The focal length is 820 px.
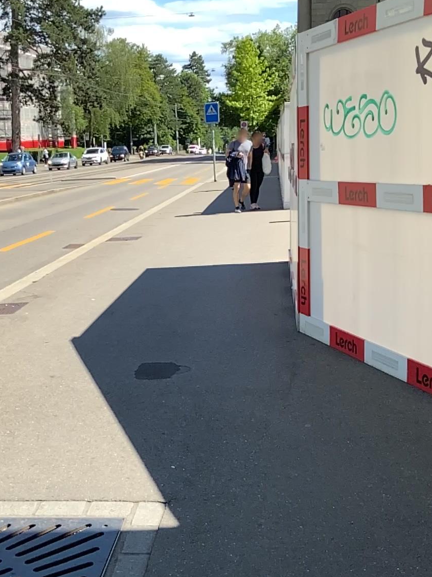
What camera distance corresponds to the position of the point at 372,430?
4.00 meters

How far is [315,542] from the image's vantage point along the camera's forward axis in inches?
114

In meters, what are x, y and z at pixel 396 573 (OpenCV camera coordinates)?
(0.59, 0.93, 2.67)

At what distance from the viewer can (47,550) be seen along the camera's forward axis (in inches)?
117

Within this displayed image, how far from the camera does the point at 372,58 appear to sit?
4.77 meters

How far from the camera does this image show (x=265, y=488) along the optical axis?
3.38 meters

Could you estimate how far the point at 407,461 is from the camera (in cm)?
358

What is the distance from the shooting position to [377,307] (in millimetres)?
5044

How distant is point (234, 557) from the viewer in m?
2.82

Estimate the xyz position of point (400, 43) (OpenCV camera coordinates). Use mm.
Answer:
(995, -1325, 4514)

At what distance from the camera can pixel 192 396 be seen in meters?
4.68

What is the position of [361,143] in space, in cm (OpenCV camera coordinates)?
(88, -88, 502)
